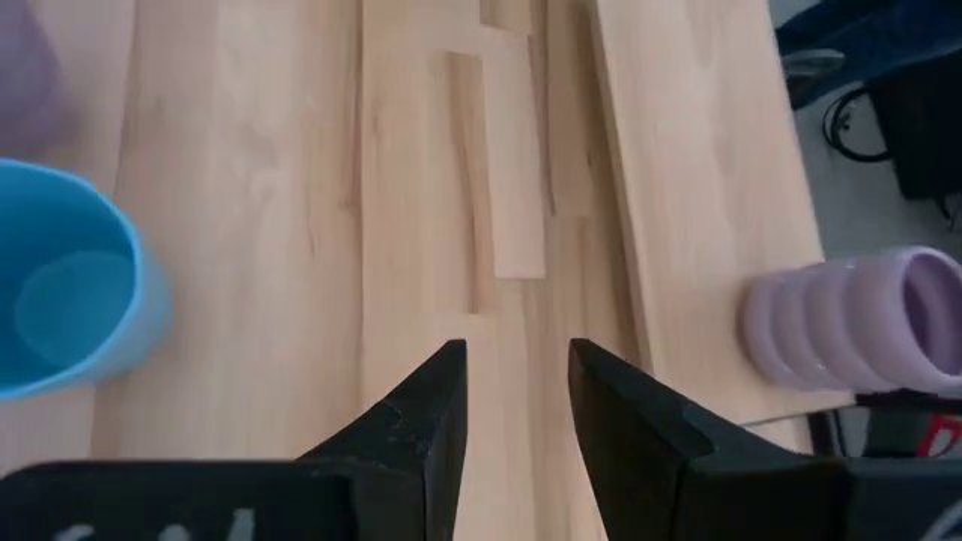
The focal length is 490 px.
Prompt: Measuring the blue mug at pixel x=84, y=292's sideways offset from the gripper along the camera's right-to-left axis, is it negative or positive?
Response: positive

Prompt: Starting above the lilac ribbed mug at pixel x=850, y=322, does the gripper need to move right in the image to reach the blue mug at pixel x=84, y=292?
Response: no

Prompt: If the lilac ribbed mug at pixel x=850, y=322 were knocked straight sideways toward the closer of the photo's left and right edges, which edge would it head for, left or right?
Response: right

